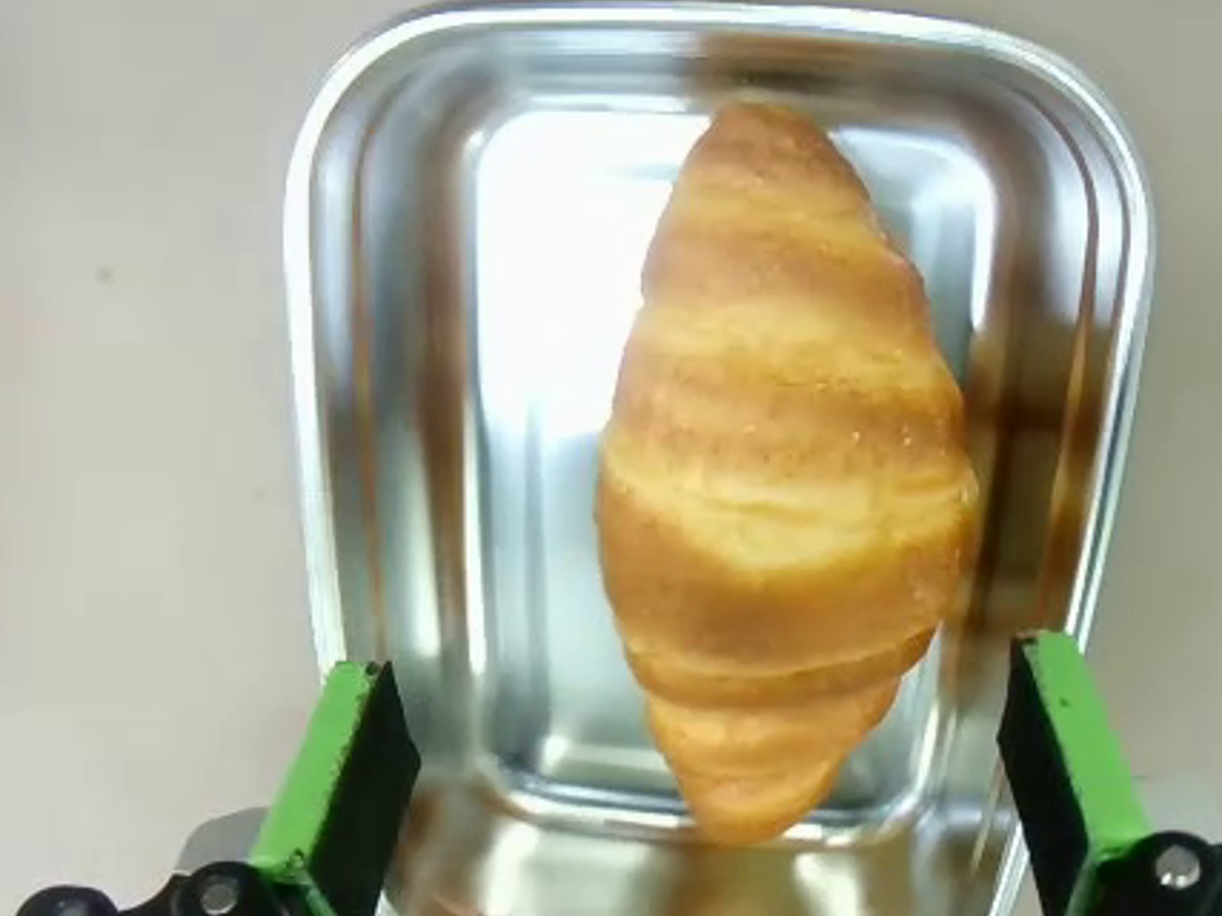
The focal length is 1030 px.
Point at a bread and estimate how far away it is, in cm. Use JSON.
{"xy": [782, 476], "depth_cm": 15.2}
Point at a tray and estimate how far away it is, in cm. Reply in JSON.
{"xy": [490, 147], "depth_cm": 18.4}
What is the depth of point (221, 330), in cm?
21.0
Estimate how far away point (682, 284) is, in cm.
15.6
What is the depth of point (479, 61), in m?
0.155
